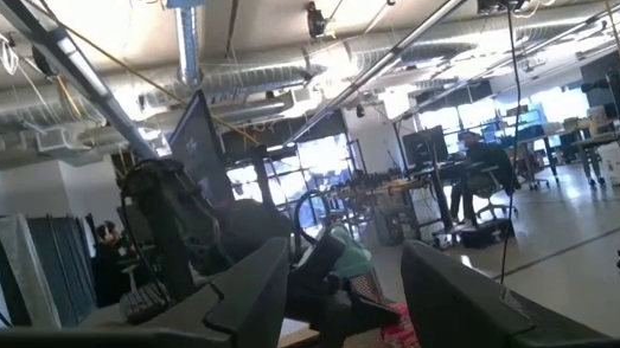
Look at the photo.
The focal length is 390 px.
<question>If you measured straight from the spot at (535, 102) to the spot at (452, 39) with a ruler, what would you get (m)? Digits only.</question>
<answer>1.492</answer>
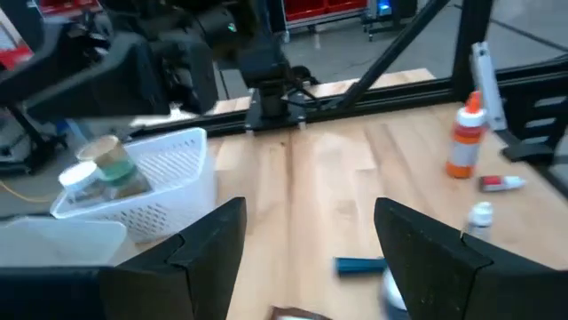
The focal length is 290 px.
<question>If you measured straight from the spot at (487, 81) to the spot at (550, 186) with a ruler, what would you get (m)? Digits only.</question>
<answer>0.205</answer>
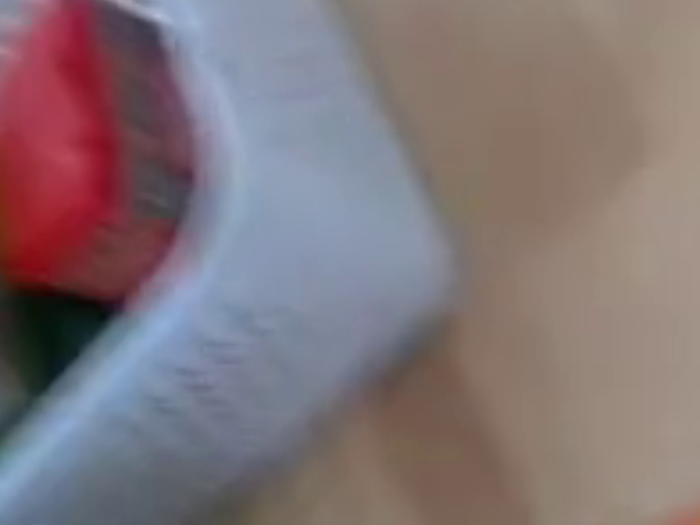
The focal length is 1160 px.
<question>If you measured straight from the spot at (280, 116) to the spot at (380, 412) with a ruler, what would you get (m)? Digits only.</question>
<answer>0.084</answer>
